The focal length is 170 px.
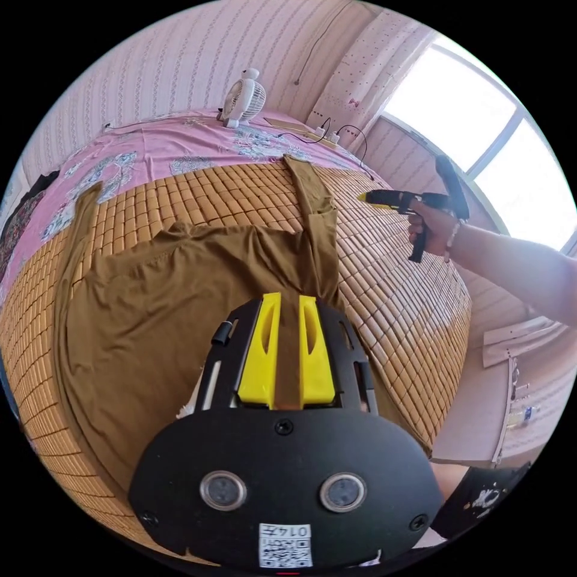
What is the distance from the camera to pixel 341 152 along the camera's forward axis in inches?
27.82

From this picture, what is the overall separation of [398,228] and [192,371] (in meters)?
0.68

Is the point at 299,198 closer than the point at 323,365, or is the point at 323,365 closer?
the point at 323,365

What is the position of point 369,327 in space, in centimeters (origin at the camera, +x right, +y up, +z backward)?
(13.4, -5.7, -26.9)

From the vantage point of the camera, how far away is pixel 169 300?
0.619ft

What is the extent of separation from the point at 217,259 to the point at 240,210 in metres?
0.12

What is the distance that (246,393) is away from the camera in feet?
0.20

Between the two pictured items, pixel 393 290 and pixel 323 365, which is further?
pixel 393 290

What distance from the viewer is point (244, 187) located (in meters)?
0.33

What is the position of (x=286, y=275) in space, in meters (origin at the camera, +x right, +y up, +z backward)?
(-0.007, 0.029, -0.258)

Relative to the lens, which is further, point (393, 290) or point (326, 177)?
point (326, 177)

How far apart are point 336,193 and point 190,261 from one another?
1.436ft

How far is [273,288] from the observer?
24.6 centimetres

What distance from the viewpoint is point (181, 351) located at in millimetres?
174

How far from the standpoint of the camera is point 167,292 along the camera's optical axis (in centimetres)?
19.1

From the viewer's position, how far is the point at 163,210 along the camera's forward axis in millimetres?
237

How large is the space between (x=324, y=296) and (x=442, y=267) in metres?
0.65

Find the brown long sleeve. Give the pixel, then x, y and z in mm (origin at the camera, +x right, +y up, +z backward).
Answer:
(180, 300), at (-144, -8, -195)
